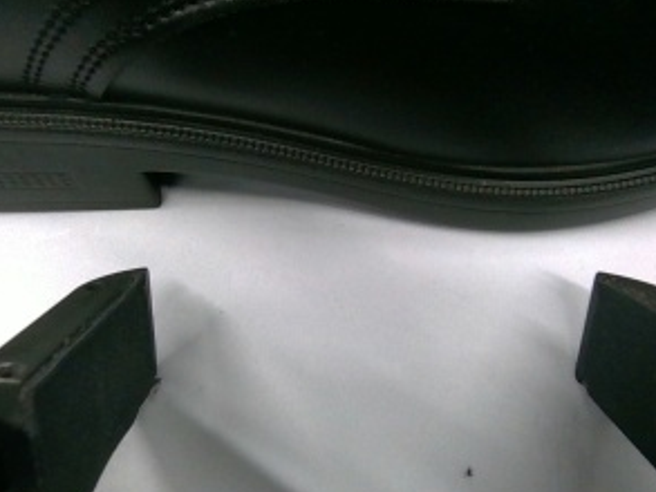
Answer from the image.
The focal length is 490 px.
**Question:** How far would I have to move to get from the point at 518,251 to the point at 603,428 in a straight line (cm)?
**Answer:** 5.0 cm

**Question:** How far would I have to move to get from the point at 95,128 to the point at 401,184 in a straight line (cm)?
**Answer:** 7.2 cm

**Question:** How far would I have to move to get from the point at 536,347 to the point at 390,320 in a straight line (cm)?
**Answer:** 3.9 cm

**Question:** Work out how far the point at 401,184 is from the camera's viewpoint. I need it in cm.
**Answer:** 12.1 cm

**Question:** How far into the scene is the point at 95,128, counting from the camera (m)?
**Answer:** 0.106 m

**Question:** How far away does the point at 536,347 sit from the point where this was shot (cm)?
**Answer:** 12.8 cm

